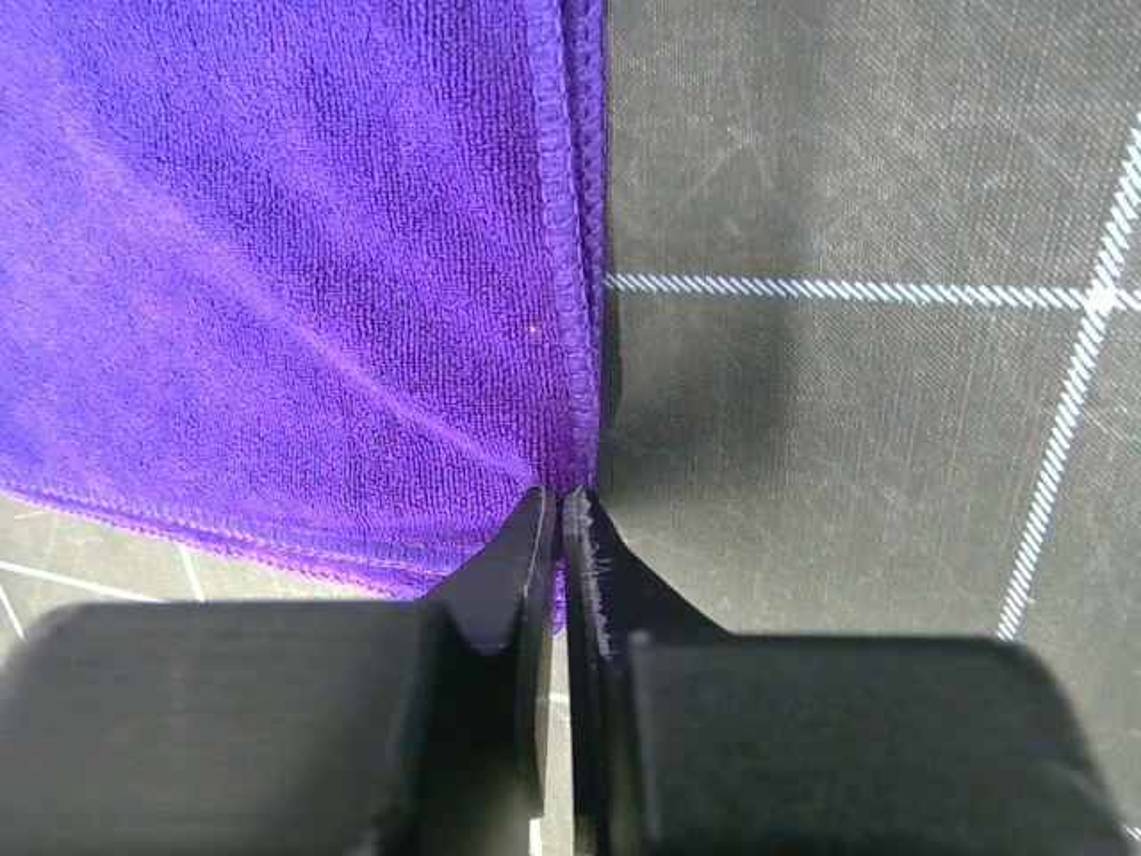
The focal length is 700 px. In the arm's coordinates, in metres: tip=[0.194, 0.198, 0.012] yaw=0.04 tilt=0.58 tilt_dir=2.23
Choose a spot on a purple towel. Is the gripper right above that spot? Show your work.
Purple towel: pixel (303, 227)
Where the gripper would land: (560, 511)
Offset right in the picture ≈ -0.052 m
Offset up in the picture ≈ 0.056 m
Picture right, in the arm's axes = (cos(yaw), sin(yaw)) = (cos(0.04), sin(0.04)) = (0.999, 0.040)
Picture up, in the arm's axes = (-sin(yaw), cos(yaw)) = (-0.040, 0.999)
Move = offset right · picture right + offset up · picture up = -0.052 · (0.999, 0.040) + 0.056 · (-0.040, 0.999) = (-0.054, 0.054) m
Target = tip + move = (0.194, 0.198) + (-0.054, 0.054) = (0.140, 0.252) m
Distance to move = √((-0.054)² + 0.054²) = 0.076 m
Lined up (within 0.02 m)? 0.076 ≥ 0.02, so no
